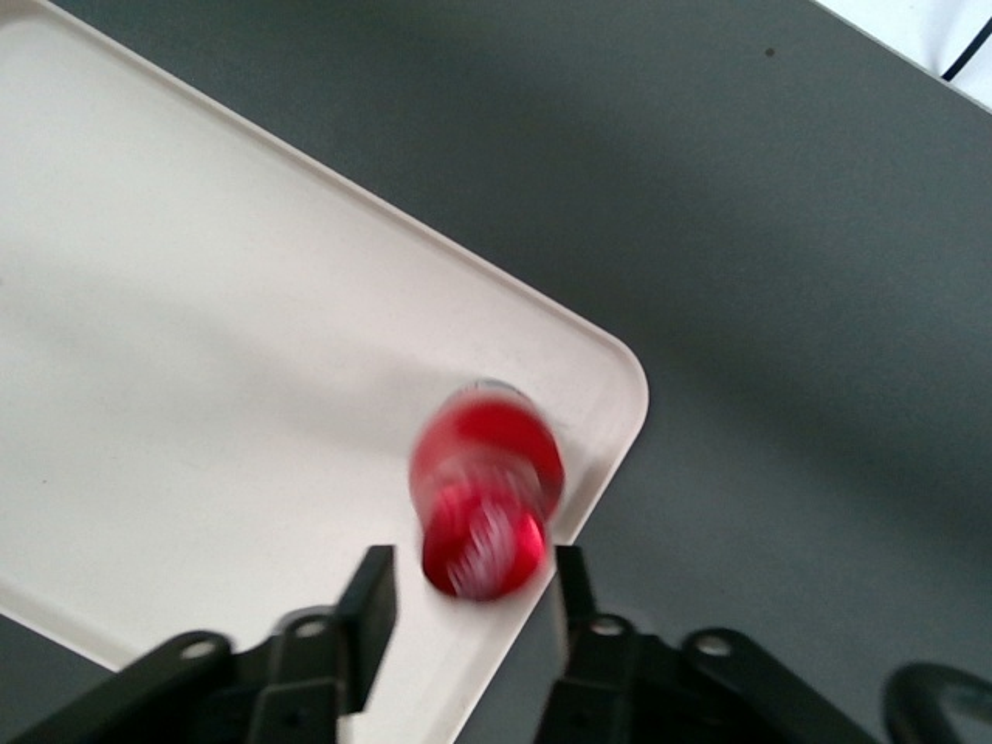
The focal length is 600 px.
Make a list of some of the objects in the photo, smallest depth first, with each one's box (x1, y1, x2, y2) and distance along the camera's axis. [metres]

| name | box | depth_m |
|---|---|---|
| red plastic bottle | [409, 381, 564, 600] | 0.147 |
| white tray | [0, 0, 648, 744] | 0.298 |

